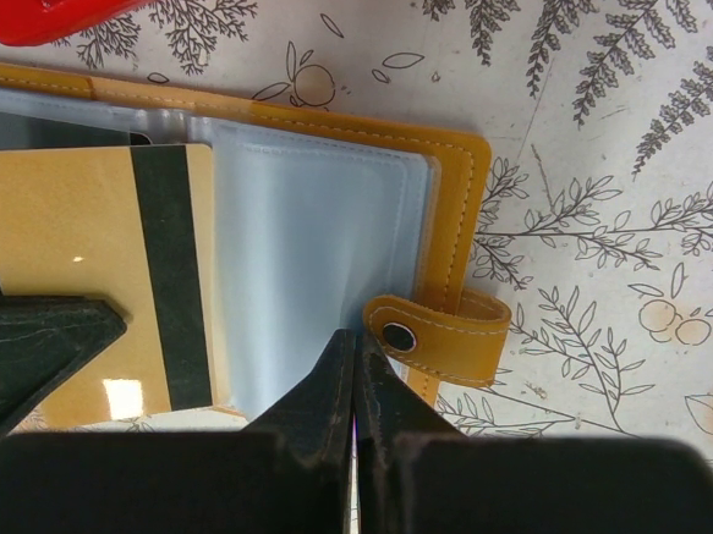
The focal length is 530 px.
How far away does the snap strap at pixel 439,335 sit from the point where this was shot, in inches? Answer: approximately 5.2 inches
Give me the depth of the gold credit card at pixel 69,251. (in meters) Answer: approximately 0.132 meters
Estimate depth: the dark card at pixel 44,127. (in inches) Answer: approximately 5.3 inches
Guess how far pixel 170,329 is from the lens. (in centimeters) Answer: approximately 15.0 centimeters
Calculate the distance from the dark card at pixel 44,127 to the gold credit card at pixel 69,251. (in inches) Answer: approximately 1.3 inches
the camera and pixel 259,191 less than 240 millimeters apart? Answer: yes
